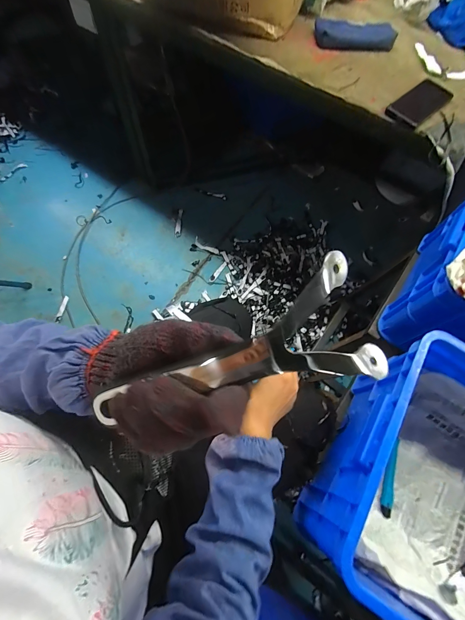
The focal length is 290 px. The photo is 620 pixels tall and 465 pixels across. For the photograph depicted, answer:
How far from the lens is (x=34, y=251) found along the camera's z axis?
1.257m

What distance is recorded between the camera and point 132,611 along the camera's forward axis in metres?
0.349

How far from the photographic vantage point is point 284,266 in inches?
48.93

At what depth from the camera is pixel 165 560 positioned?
38.7 cm

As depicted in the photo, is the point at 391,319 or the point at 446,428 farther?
the point at 391,319

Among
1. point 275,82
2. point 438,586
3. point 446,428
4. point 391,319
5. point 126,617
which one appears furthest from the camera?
point 275,82

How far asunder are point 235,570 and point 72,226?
4.620 feet

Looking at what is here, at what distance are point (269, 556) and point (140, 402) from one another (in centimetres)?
25.0

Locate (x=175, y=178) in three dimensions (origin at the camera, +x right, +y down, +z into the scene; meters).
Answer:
(-0.284, -0.653, 1.435)

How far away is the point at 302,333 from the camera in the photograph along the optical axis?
1.122 m

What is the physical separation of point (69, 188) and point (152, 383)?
1.551 metres

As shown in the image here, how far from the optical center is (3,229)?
1.291 metres

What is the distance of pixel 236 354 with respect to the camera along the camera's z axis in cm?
21.4

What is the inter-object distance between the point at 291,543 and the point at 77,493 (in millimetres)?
868

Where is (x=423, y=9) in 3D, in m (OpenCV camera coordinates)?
(0.498, -0.784, 0.757)

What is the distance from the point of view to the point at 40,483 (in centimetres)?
23.5

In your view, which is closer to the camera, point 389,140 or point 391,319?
point 391,319

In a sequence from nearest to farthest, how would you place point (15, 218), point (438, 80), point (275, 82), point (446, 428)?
point (446, 428) < point (438, 80) < point (275, 82) < point (15, 218)

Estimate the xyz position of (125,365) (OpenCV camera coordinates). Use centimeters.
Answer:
(-8.5, 4.4, 22.9)

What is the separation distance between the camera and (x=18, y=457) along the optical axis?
0.228 m

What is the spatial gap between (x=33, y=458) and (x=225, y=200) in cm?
136.8

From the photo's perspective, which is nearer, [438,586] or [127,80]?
[438,586]

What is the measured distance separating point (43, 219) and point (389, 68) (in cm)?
139.5
